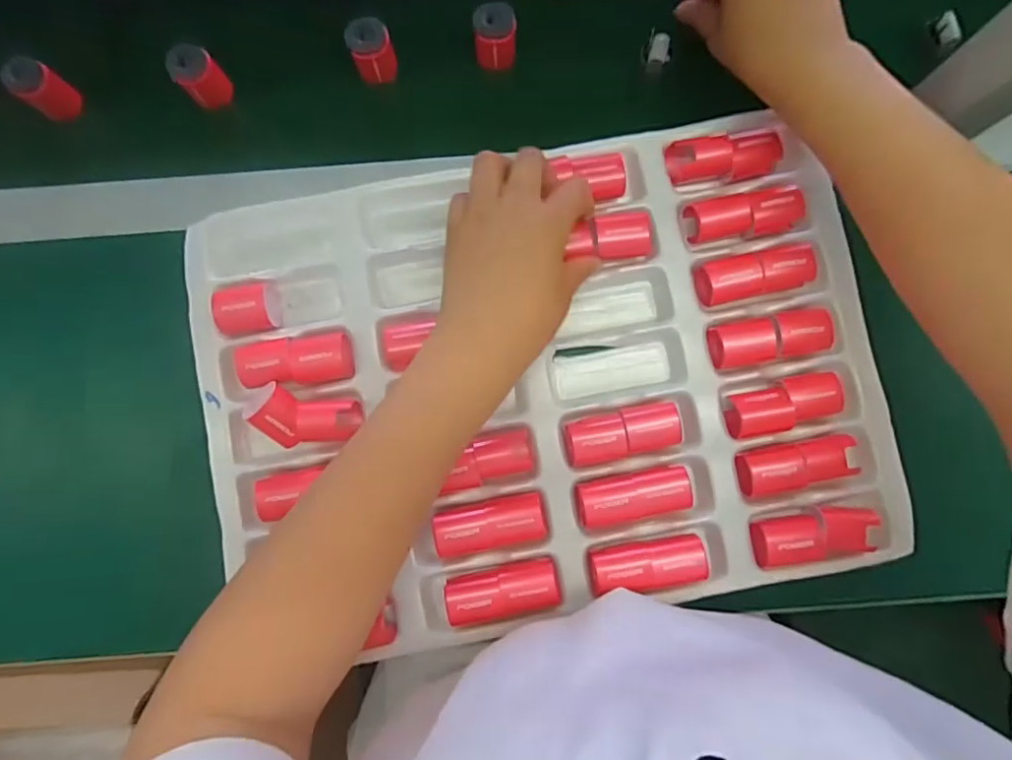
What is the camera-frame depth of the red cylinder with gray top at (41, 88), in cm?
43.0
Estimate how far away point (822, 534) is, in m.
0.365
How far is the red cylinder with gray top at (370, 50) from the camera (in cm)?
43.1
